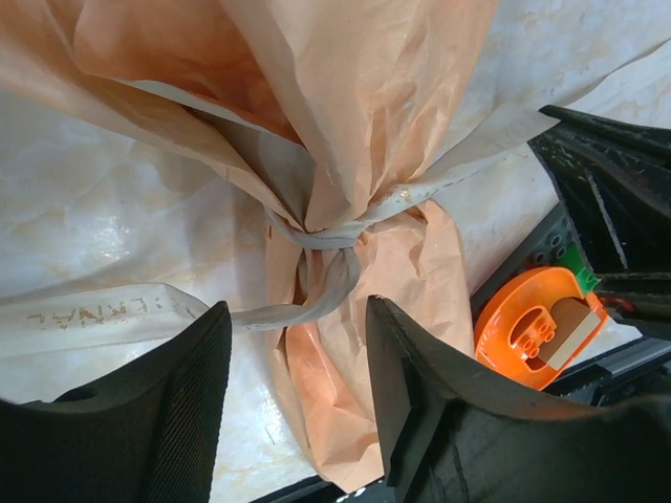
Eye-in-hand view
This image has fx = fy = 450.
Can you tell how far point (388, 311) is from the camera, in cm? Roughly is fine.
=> 13
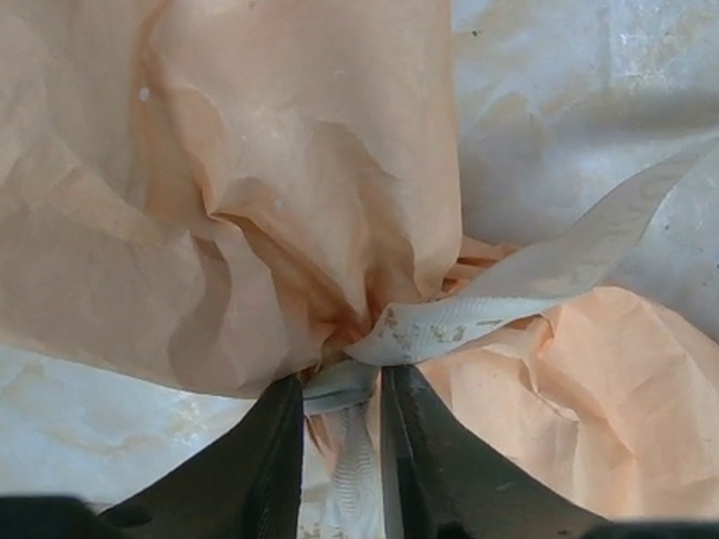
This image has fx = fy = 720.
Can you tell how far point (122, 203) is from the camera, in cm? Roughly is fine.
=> 12
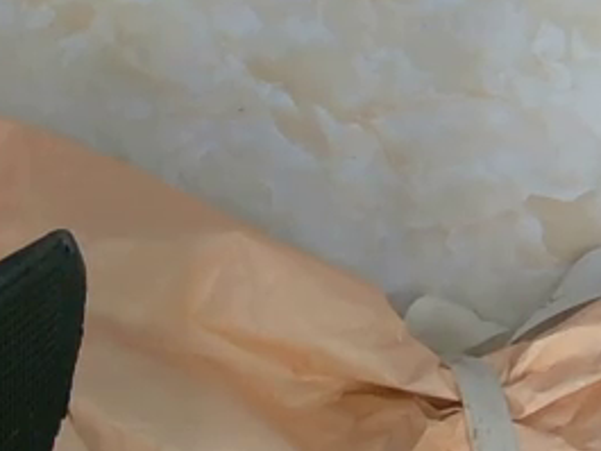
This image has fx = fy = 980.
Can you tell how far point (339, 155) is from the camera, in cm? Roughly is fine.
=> 38
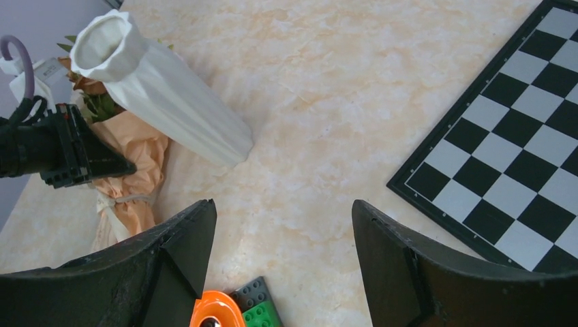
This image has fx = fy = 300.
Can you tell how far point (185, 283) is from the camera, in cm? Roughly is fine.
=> 11
